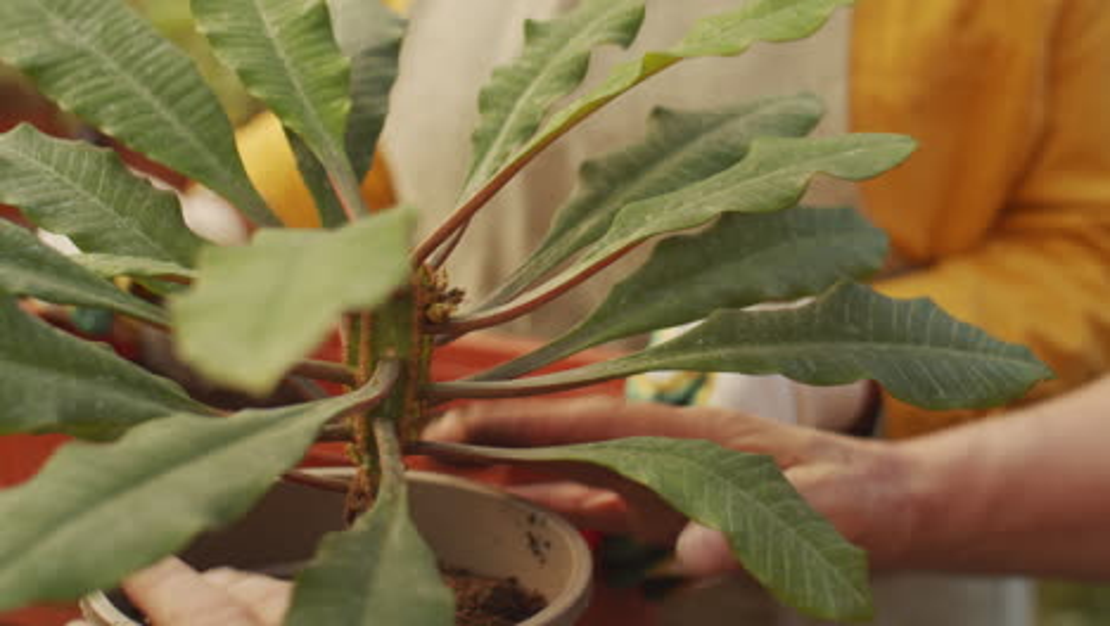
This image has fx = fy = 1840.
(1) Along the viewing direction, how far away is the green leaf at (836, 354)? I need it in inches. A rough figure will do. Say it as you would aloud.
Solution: nineteen inches
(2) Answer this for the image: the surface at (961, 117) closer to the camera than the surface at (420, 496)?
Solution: nope
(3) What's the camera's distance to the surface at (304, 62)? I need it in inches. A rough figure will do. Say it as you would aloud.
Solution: nineteen inches
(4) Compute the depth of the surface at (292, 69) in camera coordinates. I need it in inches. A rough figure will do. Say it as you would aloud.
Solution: nineteen inches
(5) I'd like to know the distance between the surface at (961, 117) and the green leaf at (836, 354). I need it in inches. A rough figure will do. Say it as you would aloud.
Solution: eleven inches
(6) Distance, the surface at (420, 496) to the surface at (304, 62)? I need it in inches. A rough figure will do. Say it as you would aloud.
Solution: five inches
